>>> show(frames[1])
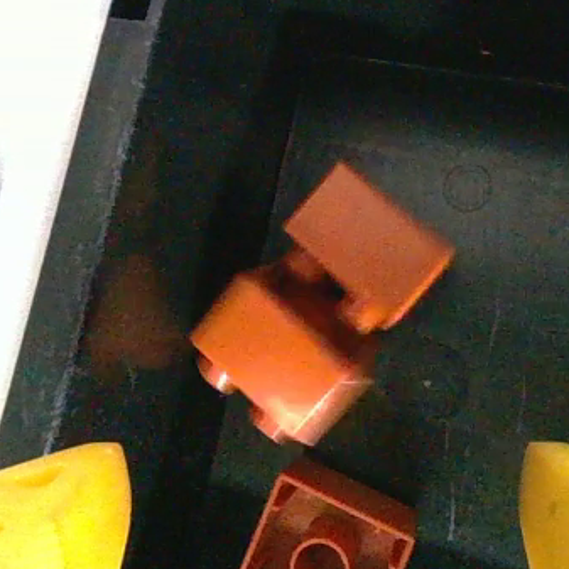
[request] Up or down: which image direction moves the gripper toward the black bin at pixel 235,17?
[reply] up
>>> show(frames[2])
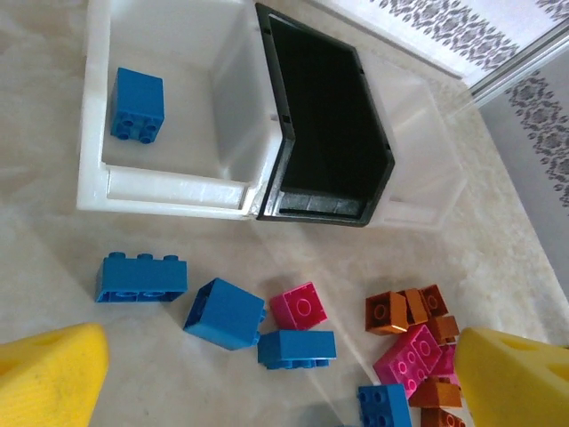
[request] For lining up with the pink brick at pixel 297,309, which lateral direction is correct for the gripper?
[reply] right
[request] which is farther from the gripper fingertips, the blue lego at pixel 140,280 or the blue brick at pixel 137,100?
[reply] blue brick
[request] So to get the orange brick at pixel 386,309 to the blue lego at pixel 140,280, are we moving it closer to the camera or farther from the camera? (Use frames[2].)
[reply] closer
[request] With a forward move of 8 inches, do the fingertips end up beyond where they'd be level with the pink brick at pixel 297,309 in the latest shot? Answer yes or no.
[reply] yes
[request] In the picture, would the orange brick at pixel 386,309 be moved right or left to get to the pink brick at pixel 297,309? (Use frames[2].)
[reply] left
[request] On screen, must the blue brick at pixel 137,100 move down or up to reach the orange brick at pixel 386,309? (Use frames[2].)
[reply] down
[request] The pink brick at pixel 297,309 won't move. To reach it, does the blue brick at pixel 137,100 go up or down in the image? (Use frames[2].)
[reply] down
